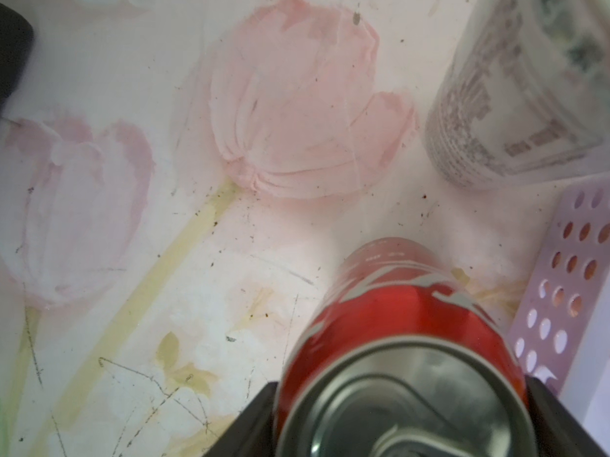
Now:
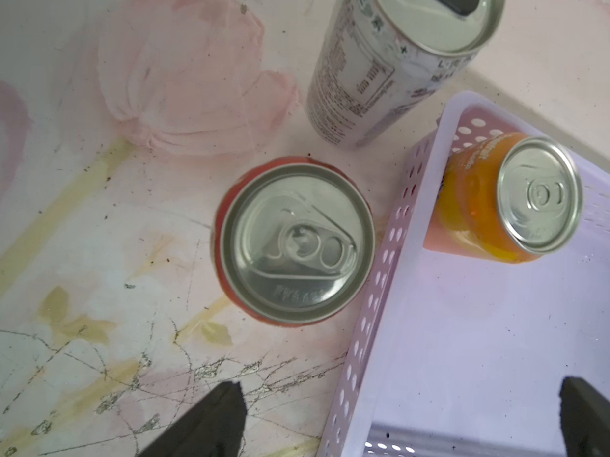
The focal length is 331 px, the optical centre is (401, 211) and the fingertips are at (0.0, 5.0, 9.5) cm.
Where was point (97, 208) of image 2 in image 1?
[205, 254]
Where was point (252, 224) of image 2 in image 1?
[333, 420]
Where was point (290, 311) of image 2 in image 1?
out of view
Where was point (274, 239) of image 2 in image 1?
out of view
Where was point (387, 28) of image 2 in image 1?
out of view
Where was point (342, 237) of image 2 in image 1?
out of view
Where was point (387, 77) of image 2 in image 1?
[577, 149]
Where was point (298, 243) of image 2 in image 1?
out of view
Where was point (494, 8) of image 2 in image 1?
out of view
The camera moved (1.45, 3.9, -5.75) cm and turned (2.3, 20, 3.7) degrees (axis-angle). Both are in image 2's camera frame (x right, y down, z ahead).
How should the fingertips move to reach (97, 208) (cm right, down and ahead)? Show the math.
Same point in image 1: (205, 254)
Lens distortion: small
Without the rotation = (205, 254) rotated by (-2.3, -20, -3.7) degrees = (0, 307)
Shift in y = 307 - 208 = 99 px
Pixels from centre = 307 - 211 = 96 px
Depth = (focal length * move down - pixels from centre * move ahead) / shift = (331 * 3.9 - 96 * (-5.75)) / 99 = (1290.9 - (-552)) / 99 = 1842.9 / 99 = 18.6 cm
Right of the camera = (x - centre x) * depth / focal length = (97 - 401) * 18.6 / 331 = -17.1 cm
Down from the camera = (y - centre y) * depth / focal length = (208 - 211) * 18.6 / 331 = -0.2 cm
From the fingertips = (right, down, depth) - fingertips = (-17.1, -0.2, 18.6) - (0.0, 5.0, 9.5) = (-17.1, -5.2, 9.1) cm
If I closed now, would that point be between the fingertips? no
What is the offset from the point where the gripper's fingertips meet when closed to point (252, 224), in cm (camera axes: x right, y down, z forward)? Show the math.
Same point in image 1: (333, 420)
Lens distortion: small
Without the rotation = (333, 420) rotated by (-2.3, -20, -3.7) degrees = (211, 480)
Shift in y = 480 - 224 = 256 px
Pixels from centre = 480 - 211 = 269 px
Depth = (focal length * move down - pixels from centre * move ahead) / shift = (331 * 3.9 - 269 * (-5.75)) / 256 = (1290.9 - (-1546.75)) / 256 = 2837.65 / 256 = 11.1 cm
Right of the camera = (x - centre x) * depth / focal length = (252 - 401) * 11.1 / 331 = -5.0 cm
Down from the camera = (y - centre y) * depth / focal length = (224 - 211) * 11.1 / 331 = 0.4 cm
From the fingertips = (right, down, depth) - fingertips = (-5.0, 0.4, 11.1) - (0.0, 5.0, 9.5) = (-5.0, -4.6, 1.6) cm
If I closed now, would that point be between the fingertips? no
